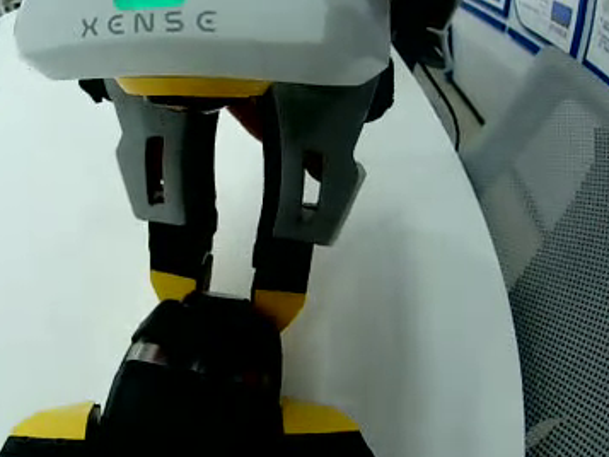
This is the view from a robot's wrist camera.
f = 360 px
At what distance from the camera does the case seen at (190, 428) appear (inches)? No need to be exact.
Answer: 3 in
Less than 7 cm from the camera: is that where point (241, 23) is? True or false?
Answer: true
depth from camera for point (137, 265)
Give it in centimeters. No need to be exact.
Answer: 19 cm
